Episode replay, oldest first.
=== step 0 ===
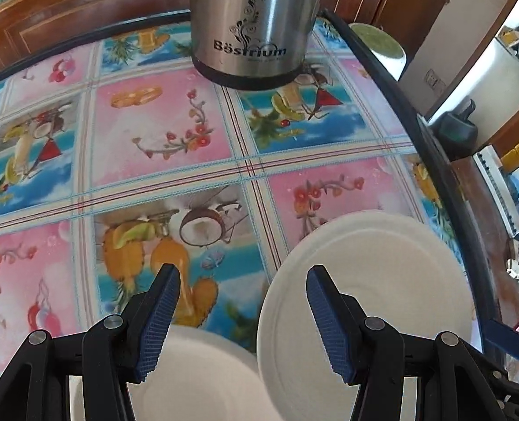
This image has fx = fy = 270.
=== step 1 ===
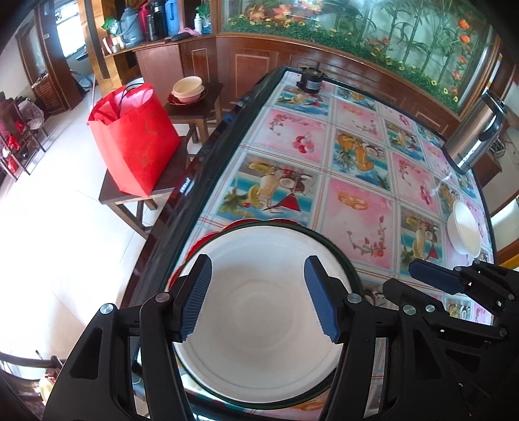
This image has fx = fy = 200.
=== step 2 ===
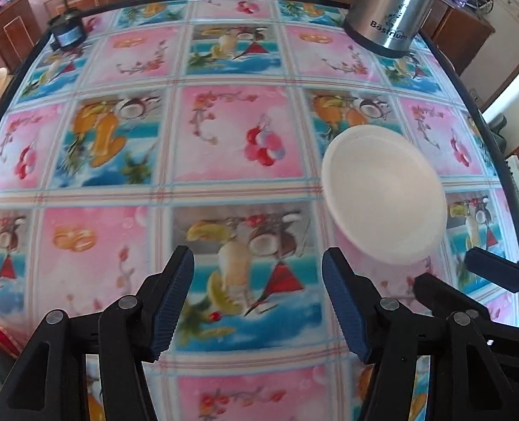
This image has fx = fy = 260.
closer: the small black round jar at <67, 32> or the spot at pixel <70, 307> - the spot at pixel <70, 307>
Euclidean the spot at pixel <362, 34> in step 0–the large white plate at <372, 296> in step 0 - 988 millimeters
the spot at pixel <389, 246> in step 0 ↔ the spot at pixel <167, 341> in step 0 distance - 147 millimeters
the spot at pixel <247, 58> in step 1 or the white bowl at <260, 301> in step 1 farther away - the spot at pixel <247, 58> in step 1
